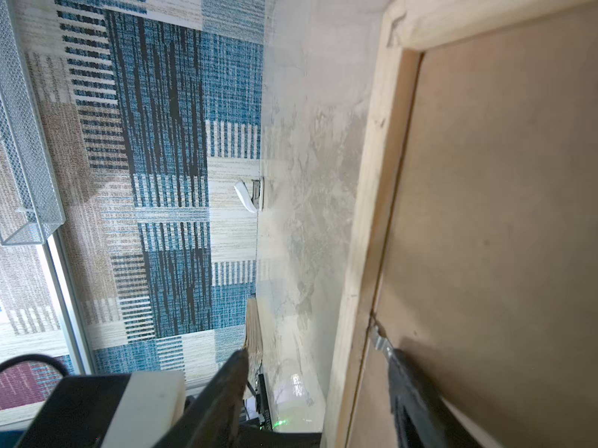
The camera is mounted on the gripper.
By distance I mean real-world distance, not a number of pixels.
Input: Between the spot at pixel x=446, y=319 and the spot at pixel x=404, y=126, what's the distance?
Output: Approximately 6.1 centimeters
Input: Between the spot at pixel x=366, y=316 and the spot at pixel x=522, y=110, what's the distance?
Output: Approximately 8.9 centimeters
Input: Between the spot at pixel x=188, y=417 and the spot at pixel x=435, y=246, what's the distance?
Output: Approximately 8.1 centimeters
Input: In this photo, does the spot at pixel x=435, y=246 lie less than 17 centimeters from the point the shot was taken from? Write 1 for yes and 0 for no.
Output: 1
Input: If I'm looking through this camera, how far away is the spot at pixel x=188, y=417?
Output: Approximately 6.6 centimeters
